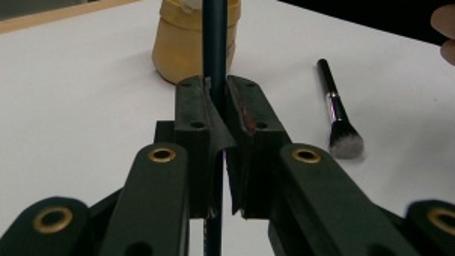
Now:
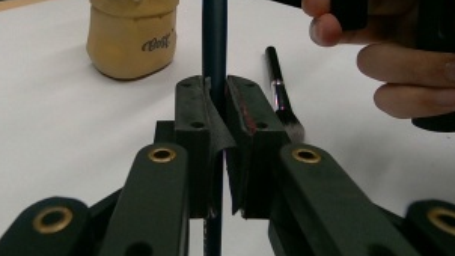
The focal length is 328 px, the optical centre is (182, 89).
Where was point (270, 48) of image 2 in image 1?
[322, 61]
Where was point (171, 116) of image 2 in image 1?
hidden
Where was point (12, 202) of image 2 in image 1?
[105, 194]
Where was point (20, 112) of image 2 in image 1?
[98, 113]
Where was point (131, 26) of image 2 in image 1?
[199, 38]
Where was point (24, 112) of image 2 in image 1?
[102, 113]
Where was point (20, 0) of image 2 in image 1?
[78, 8]
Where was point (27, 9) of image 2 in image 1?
[88, 17]
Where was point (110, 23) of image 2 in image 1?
[179, 35]
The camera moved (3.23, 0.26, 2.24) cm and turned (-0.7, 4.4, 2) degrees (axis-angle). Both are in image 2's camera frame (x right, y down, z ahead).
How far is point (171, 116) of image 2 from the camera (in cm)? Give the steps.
Match in image 1: hidden, so can't triangulate
Estimated depth ~ 25.8 cm
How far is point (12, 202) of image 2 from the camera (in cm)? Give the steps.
Match in image 1: (105, 194)
Lens distortion: small
Corrected for the turn = (105, 194) rotated by (0.7, -4.4, -2) degrees = (82, 195)
Shift in x = 82 - 12 = 70 px
Pixels from centre = 82 - 182 = -100 px
Depth = (focal length * move right - pixels from centre * move ahead) / shift = (328 * 3.23 - (-100) * 2.24) / 70 = (1059.44 - (-224)) / 70 = 1283.44 / 70 = 18.3 cm
